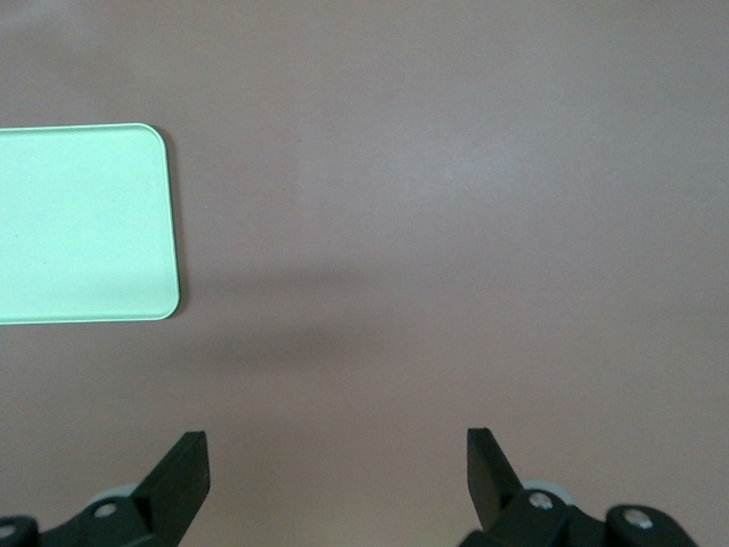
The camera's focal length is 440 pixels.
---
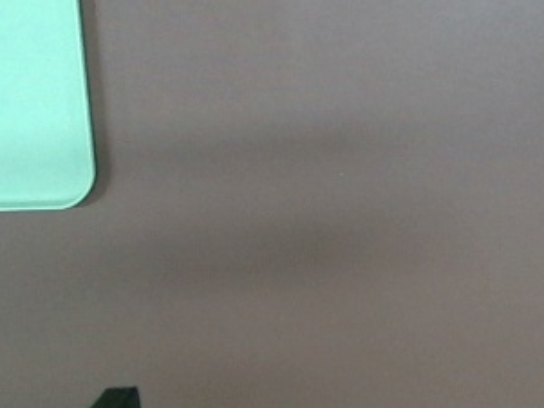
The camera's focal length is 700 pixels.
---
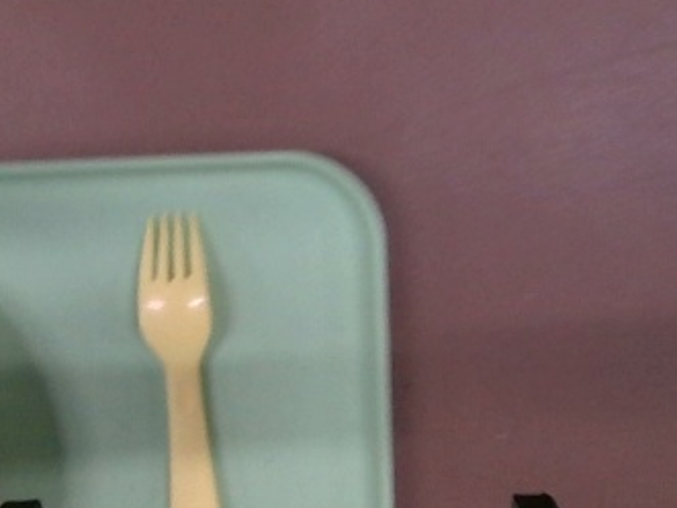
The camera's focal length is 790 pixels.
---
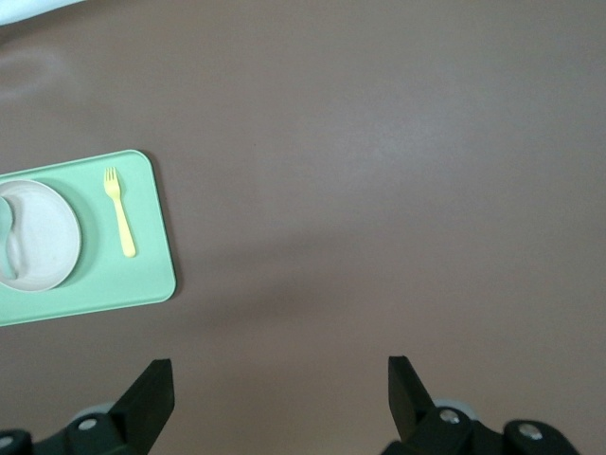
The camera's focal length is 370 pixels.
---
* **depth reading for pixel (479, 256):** 59.1 centimeters
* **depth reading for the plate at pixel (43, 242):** 64.8 centimeters
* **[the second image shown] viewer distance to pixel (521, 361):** 61.7 centimeters
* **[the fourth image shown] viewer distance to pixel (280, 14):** 57.3 centimeters
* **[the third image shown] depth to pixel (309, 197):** 28.8 centimeters
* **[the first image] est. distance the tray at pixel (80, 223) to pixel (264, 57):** 33.9 centimeters
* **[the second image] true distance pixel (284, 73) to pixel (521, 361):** 33.3 centimeters
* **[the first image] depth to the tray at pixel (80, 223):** 60.4 centimeters
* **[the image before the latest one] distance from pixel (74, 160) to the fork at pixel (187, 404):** 9.8 centimeters
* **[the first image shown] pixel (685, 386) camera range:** 61.3 centimeters
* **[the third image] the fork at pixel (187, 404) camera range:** 29.6 centimeters
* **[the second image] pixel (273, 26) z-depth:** 59.1 centimeters
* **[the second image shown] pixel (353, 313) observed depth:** 63.8 centimeters
